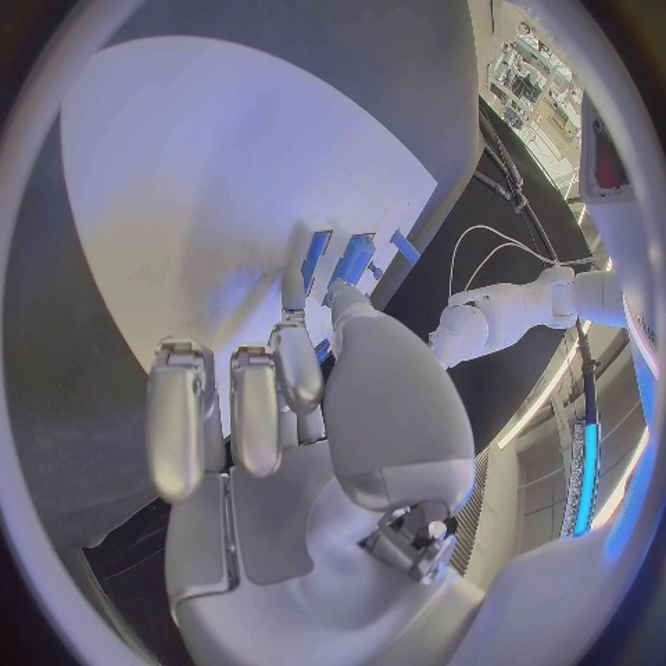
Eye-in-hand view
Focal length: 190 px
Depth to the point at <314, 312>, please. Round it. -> around 0.23 meters
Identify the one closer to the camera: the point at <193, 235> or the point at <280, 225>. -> the point at <193, 235>
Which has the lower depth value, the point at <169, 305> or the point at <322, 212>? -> the point at <169, 305>
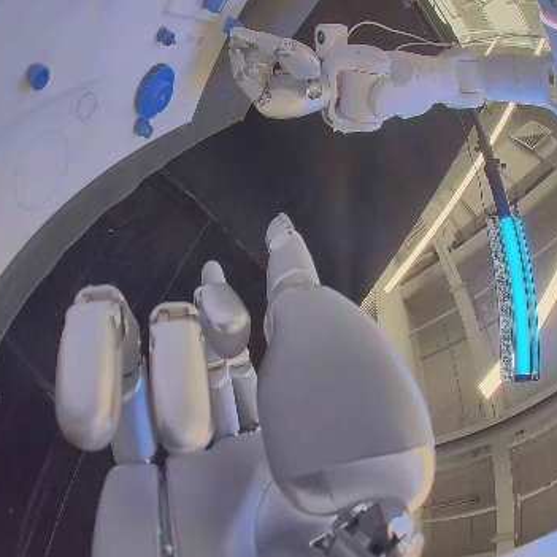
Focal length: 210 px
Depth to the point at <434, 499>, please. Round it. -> around 1.30 meters
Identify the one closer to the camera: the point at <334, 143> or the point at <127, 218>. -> the point at <127, 218>
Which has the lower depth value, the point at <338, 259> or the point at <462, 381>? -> the point at <338, 259>
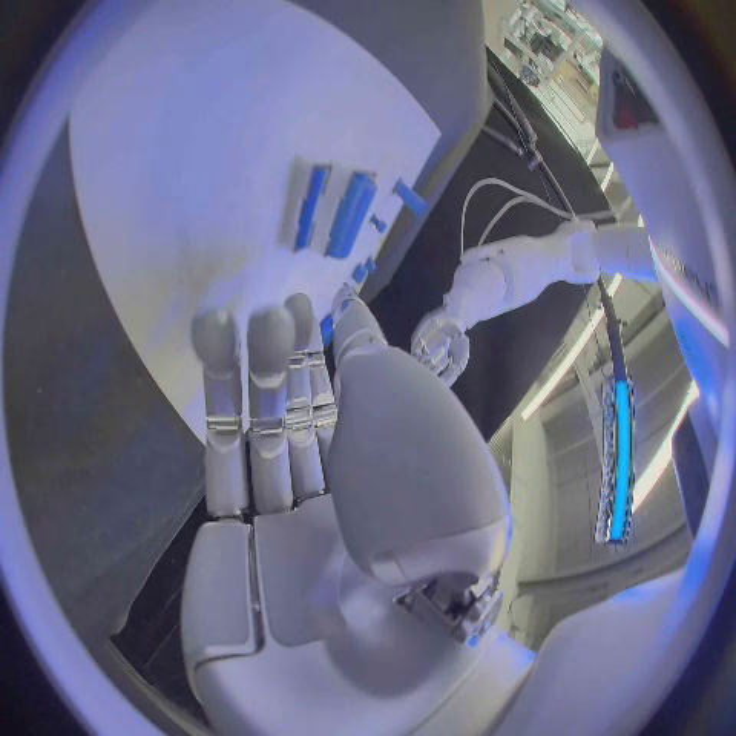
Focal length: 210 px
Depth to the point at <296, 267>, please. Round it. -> around 0.18 meters
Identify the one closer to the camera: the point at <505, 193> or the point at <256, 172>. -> the point at <256, 172>
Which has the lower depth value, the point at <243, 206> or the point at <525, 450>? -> the point at <243, 206>
